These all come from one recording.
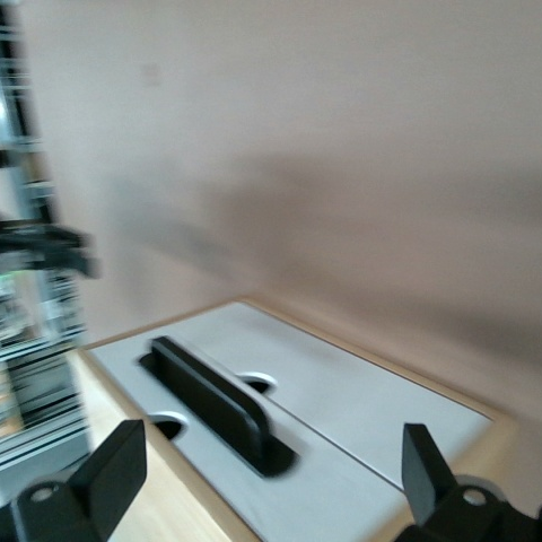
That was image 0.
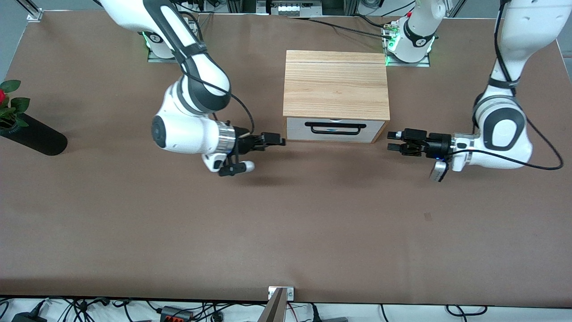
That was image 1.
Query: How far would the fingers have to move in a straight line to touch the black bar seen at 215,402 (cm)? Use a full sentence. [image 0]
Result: The black bar seen at 215,402 lies roughly 14.2 cm from the fingertips.
